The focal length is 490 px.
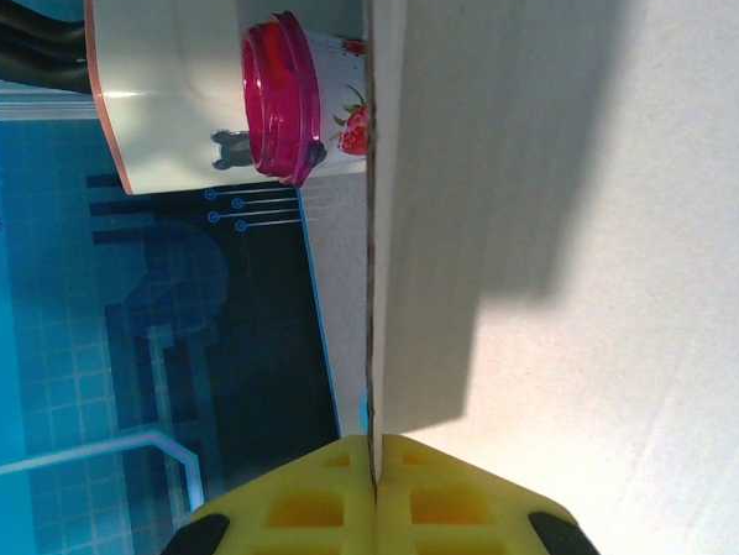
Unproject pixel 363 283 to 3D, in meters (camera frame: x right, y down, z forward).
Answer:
(-0.006, 0.007, 0.501)

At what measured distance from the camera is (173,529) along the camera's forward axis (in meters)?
0.654

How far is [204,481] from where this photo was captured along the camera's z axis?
0.677m

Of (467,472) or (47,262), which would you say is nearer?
(467,472)

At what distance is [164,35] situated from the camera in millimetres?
299

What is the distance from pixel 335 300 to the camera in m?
0.624

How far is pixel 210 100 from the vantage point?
30.8cm

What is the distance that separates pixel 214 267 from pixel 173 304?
80 mm

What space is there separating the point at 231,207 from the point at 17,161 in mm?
297

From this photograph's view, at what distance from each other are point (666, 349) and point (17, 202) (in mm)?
801

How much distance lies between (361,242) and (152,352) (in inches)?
15.20

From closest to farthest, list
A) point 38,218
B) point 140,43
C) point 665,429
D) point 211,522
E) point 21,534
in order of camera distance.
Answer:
point 211,522 → point 665,429 → point 140,43 → point 21,534 → point 38,218

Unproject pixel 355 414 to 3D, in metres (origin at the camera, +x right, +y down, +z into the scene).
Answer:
(-0.018, 0.171, 0.600)

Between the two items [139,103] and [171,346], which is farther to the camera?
[171,346]

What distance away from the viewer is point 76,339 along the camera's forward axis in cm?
66.0

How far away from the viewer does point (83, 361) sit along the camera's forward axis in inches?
25.93

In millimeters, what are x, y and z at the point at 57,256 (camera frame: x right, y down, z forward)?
(-437, -29, 672)

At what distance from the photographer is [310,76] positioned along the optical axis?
23.8 cm

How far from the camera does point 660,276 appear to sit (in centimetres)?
10.3

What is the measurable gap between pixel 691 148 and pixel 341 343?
0.542 meters

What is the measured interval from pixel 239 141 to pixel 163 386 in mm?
469

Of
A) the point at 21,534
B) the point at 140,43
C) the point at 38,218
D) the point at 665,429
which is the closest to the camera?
the point at 665,429

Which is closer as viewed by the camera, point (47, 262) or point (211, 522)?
point (211, 522)
